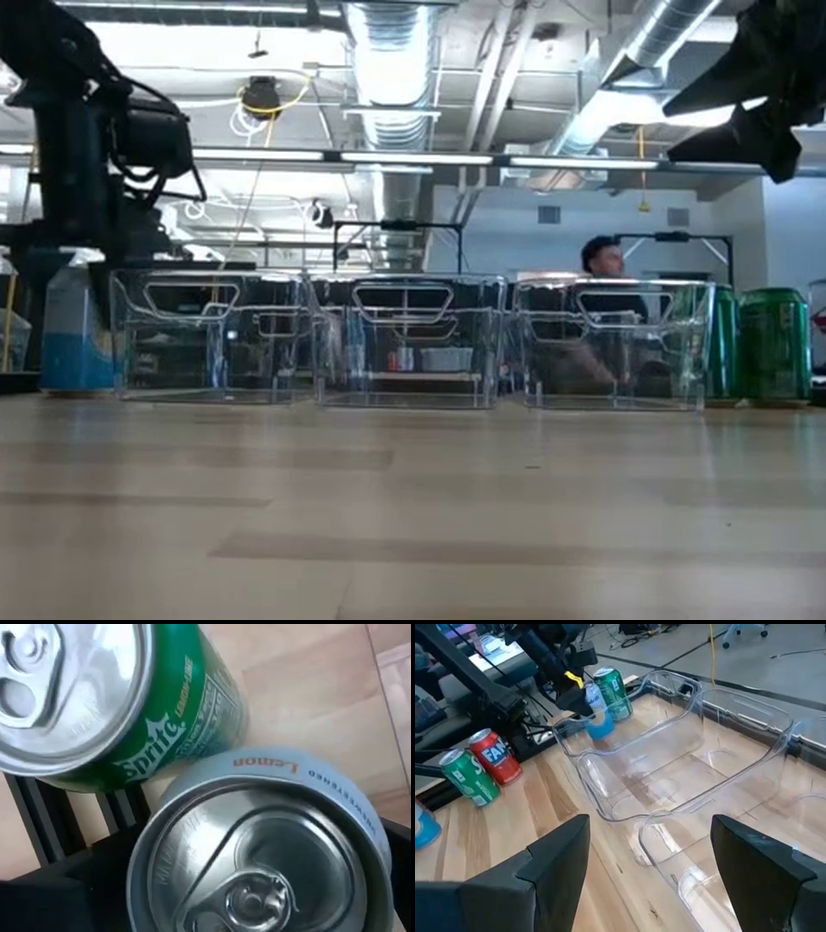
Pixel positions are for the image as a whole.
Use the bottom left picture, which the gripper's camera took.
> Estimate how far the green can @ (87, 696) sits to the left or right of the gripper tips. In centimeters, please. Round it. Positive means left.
4
